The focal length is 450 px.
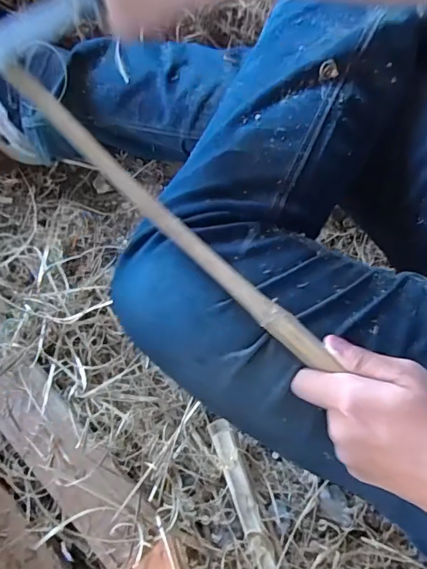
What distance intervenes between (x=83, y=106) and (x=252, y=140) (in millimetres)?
312

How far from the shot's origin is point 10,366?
20.38 inches

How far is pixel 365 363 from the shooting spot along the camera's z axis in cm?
30.2

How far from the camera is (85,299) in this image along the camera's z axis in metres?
0.592

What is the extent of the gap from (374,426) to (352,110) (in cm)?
27.3

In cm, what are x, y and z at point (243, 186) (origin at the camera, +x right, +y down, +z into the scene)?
(2.4, -7.7, 35.1)

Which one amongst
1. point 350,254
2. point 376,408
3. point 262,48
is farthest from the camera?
point 350,254

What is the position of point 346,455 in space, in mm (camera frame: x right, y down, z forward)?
(86, 110, 300)

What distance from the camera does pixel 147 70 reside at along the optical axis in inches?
21.35

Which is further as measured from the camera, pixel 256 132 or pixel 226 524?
pixel 226 524

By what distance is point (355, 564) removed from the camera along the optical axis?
56.4 centimetres

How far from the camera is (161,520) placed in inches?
20.56

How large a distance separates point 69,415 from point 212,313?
1.005 feet

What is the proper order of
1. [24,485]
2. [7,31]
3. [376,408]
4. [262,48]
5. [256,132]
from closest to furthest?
[376,408] → [7,31] → [256,132] → [262,48] → [24,485]

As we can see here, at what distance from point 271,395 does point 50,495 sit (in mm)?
344

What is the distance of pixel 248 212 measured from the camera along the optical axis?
34.1 cm

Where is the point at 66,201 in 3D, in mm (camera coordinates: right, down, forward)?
(-201, -114, 612)

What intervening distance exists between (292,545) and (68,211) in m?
0.500

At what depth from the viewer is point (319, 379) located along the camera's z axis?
0.314m

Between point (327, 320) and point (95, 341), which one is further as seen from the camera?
point (95, 341)

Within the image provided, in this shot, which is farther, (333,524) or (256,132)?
(333,524)

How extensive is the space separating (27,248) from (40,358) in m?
0.144

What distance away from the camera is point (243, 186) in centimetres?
35.1
